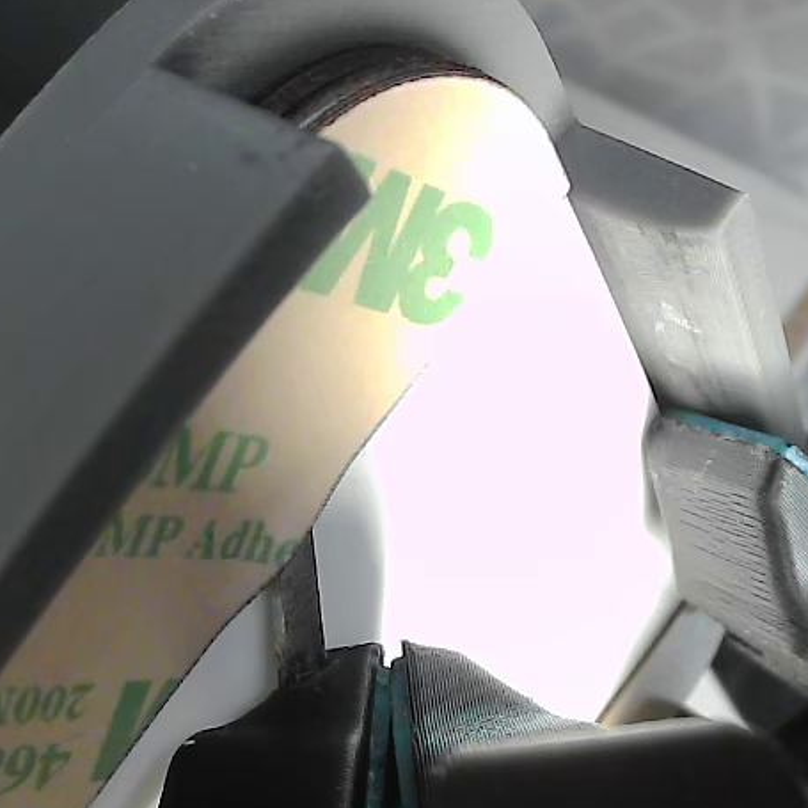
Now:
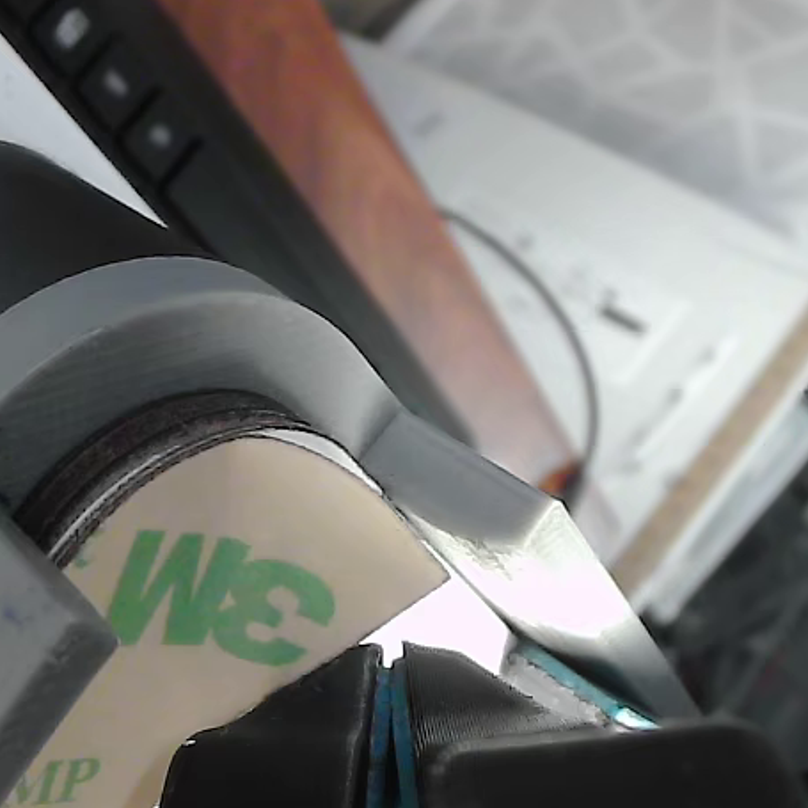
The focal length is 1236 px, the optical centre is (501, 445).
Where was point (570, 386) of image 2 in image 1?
hidden
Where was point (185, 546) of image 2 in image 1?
[392, 185]
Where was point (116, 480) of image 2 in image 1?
[336, 96]
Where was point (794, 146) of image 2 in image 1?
out of view
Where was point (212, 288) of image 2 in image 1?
out of view
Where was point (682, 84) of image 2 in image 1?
[696, 49]
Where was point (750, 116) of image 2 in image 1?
[764, 81]
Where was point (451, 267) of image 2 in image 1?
hidden
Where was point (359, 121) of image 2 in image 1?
hidden
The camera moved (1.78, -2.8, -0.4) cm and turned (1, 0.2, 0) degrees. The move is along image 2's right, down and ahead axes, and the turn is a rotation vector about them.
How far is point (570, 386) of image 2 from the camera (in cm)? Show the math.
In image 1: hidden, so can't triangulate
Depth by eye: about 153.5 cm
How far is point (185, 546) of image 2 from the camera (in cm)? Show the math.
In image 1: (392, 185)
Lens distortion: too large to triangulate
Depth by eye: about 10.2 cm
